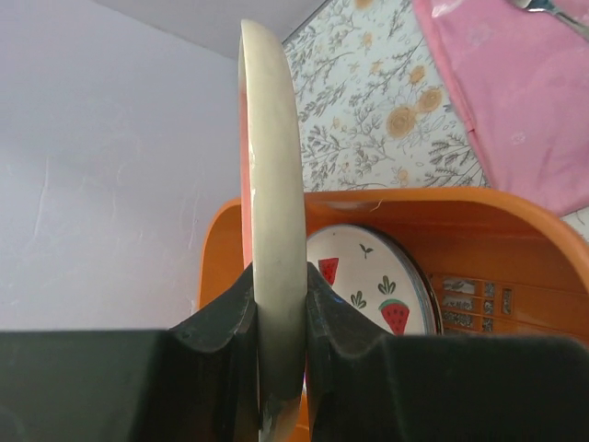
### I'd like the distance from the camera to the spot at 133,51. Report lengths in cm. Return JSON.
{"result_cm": 55.1}

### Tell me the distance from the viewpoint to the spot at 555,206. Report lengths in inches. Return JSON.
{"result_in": 11.8}

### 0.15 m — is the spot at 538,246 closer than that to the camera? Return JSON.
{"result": false}

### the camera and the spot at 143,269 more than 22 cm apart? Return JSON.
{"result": true}

